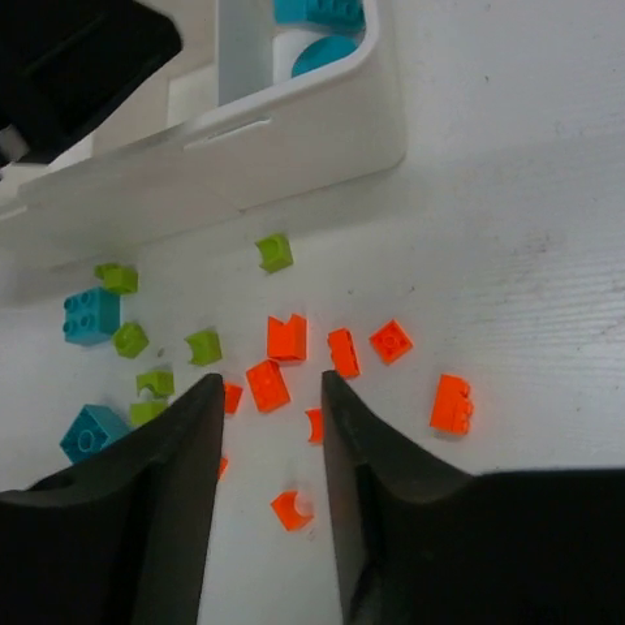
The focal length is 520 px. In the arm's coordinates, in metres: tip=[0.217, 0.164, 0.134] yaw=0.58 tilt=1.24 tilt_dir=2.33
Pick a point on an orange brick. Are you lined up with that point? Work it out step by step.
Orange brick: pixel (268, 389)
Going straight down, the gripper lands at: (394, 422)
Offset right in the image ≈ -0.063 m
Offset up in the image ≈ 0.020 m
Image right, in the arm's axes = (cos(yaw), sin(yaw)) = (cos(0.58), sin(0.58)) = (0.836, 0.548)
Image up, in the arm's axes = (-sin(yaw), cos(yaw)) = (-0.548, 0.836)
Move = offset right · image right + offset up · image up = -0.063 · (0.836, 0.548) + 0.020 · (-0.548, 0.836) = (-0.064, -0.018) m
Target = tip + move = (0.217, 0.164) + (-0.064, -0.018) = (0.153, 0.146) m
Distance to move = √((-0.064)² + (-0.018)²) = 0.066 m
Lined up (within 0.02 m)? 0.066 ≥ 0.02, so no
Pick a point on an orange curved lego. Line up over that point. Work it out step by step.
Orange curved lego: pixel (283, 504)
Going straight down, the gripper lands at: (394, 422)
Offset right in the image ≈ -0.057 m
Offset up in the image ≈ -0.037 m
Image right, in the arm's axes = (cos(yaw), sin(yaw)) = (cos(0.58), sin(0.58)) = (0.836, 0.548)
Image up, in the arm's axes = (-sin(yaw), cos(yaw)) = (-0.548, 0.836)
Move = offset right · image right + offset up · image up = -0.057 · (0.836, 0.548) + (-0.037) · (-0.548, 0.836) = (-0.027, -0.062) m
Target = tip + move = (0.217, 0.164) + (-0.027, -0.062) = (0.190, 0.102) m
Distance to move = √((-0.027)² + (-0.062)²) = 0.068 m
Lined up before moving (within 0.02 m)? 0.068 ≥ 0.02, so no
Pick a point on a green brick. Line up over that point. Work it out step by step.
Green brick: pixel (275, 248)
Going straight down, the gripper lands at: (394, 422)
Offset right in the image ≈ -0.057 m
Offset up in the image ≈ 0.099 m
Image right, in the arm's axes = (cos(yaw), sin(yaw)) = (cos(0.58), sin(0.58)) = (0.836, 0.548)
Image up, in the arm's axes = (-sin(yaw), cos(yaw)) = (-0.548, 0.836)
Move = offset right · image right + offset up · image up = -0.057 · (0.836, 0.548) + 0.099 · (-0.548, 0.836) = (-0.102, 0.052) m
Target = tip + move = (0.217, 0.164) + (-0.102, 0.052) = (0.115, 0.216) m
Distance to move = √((-0.102)² + 0.052²) = 0.114 m
Lined up before moving (within 0.02 m)? 0.114 ≥ 0.02, so no
